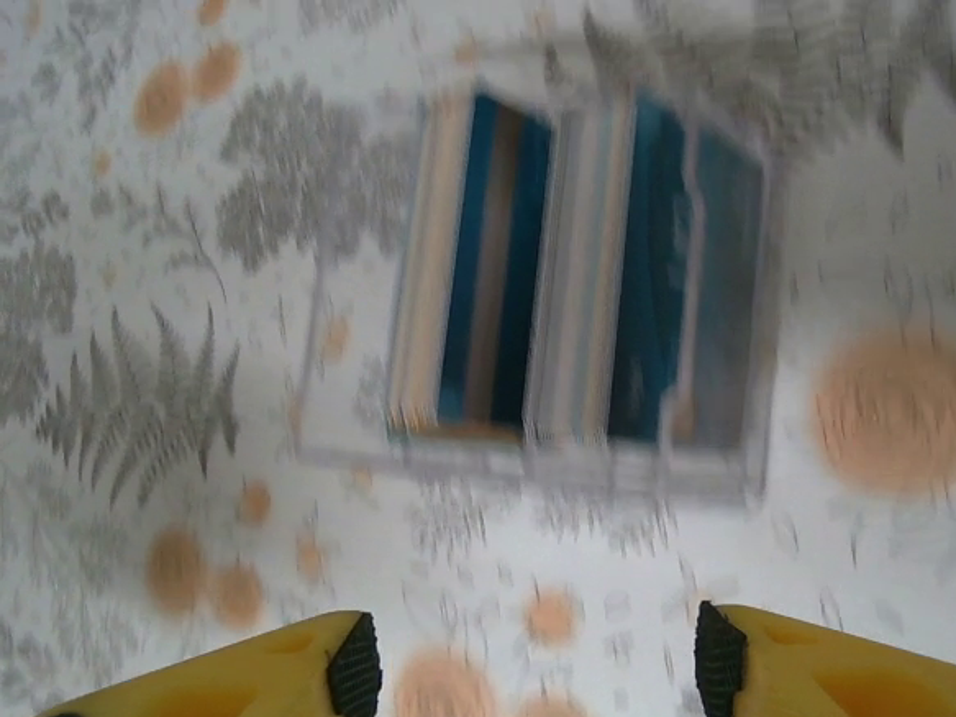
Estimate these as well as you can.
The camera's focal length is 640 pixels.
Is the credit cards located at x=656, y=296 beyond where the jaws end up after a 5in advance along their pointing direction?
nope
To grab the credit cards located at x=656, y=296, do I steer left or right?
Right for the credit cards located at x=656, y=296.
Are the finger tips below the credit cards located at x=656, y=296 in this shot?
Yep.
